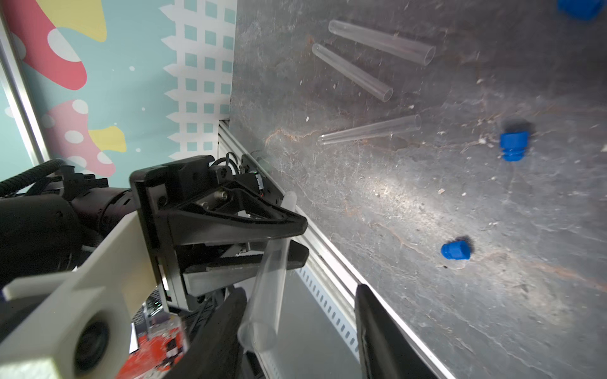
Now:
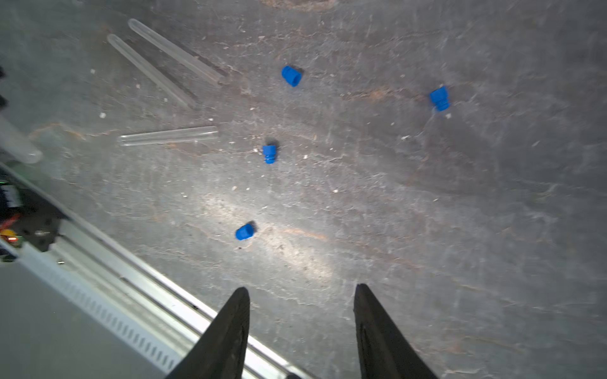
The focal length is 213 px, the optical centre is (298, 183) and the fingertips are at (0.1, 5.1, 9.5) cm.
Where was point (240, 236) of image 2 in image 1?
[448, 254]
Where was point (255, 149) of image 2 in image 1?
[482, 139]
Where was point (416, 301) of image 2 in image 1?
out of view
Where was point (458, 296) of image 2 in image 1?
out of view
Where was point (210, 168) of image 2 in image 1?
[407, 166]
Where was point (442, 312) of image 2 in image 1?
out of view
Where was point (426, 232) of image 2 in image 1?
out of view
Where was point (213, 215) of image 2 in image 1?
[409, 220]
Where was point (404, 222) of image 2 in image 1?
out of view
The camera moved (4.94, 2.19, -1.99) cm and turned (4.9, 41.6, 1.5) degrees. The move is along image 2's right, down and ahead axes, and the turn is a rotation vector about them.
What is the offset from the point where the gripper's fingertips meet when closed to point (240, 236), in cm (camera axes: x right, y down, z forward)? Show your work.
Match in image 1: (448, 254)
Lens distortion: small
Without the rotation = (448, 254) rotated by (-4.9, -41.6, -1.5) degrees = (277, 259)
Disparity in x = 277 - 240 = 37 px
Pixels from centre = 277 - 298 = -21 px
Depth = (focal length · move right - pixels from centre · move ahead) / disparity = (213 · 4.94 - (-21) · (-1.99)) / 37 = (1052.22 - 41.79) / 37 = 1010.43 / 37 = 27.3 cm
Right of the camera ≈ -7.5 cm
Down from the camera ≈ 6.3 cm
From the fingertips = (right, down, depth) - fingertips = (-7.5, 6.3, 27.3) - (0.1, 5.1, 9.5) = (-7.6, 1.2, 17.8) cm
Between the fingers? no
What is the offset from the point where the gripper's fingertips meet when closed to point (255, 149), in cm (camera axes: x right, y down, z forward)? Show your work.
Match in image 1: (482, 139)
Lens distortion: small
Without the rotation = (482, 139) rotated by (-4.9, -41.6, -1.5) degrees = (294, 165)
Disparity in x = 294 - 255 = 39 px
Pixels from centre = 294 - 298 = -4 px
Depth = (focal length · move right - pixels from centre · move ahead) / disparity = (213 · 4.94 - (-4) · (-1.99)) / 39 = (1052.22 - 7.96) / 39 = 1044.26 / 39 = 26.8 cm
Right of the camera ≈ -5.4 cm
Down from the camera ≈ -4.1 cm
From the fingertips = (right, down, depth) - fingertips = (-5.4, -4.1, 26.8) - (0.1, 5.1, 9.5) = (-5.5, -9.2, 17.3) cm
Between the fingers? no
